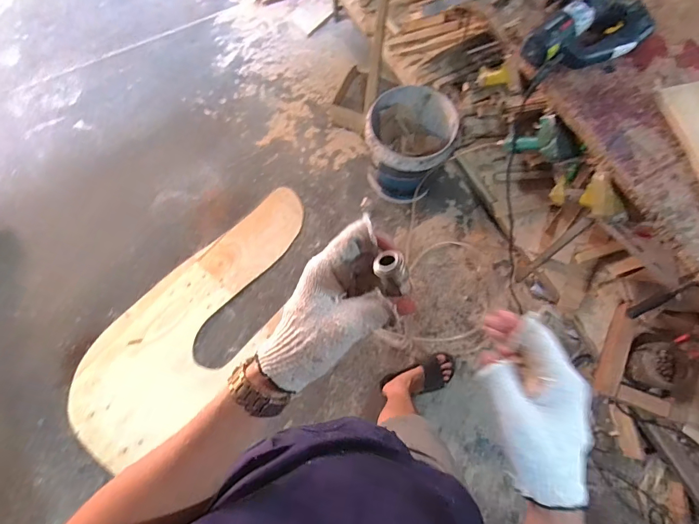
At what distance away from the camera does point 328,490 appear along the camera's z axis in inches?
14.43

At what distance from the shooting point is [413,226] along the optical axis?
146.8cm

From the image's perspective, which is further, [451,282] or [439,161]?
[451,282]

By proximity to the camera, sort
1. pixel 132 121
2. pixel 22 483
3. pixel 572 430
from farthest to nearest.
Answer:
1. pixel 132 121
2. pixel 22 483
3. pixel 572 430

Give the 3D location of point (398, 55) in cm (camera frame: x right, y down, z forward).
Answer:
(17.8, -74.9, 148.9)

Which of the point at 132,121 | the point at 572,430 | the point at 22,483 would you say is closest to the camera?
the point at 572,430

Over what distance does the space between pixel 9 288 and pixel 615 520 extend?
199.6cm

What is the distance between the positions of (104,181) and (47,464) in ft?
3.102

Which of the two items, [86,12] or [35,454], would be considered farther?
[86,12]

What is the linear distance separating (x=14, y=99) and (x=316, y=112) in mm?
1107

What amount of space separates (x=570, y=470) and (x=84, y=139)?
5.804 ft

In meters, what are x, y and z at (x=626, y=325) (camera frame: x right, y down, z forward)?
(0.761, 0.173, 1.128)

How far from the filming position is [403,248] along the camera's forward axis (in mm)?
1464

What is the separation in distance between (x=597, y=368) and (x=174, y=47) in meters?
1.906

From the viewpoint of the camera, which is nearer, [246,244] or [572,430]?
[572,430]

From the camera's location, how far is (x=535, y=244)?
129.4 centimetres

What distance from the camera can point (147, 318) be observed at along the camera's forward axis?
4.507 feet

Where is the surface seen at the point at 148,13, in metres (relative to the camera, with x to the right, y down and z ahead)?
(-0.812, -1.006, 1.661)

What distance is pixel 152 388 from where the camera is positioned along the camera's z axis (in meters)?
1.324

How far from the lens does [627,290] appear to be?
116.0 centimetres

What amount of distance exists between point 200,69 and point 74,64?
0.469m

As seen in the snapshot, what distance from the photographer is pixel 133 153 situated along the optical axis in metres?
1.529

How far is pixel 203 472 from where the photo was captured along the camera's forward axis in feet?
1.125
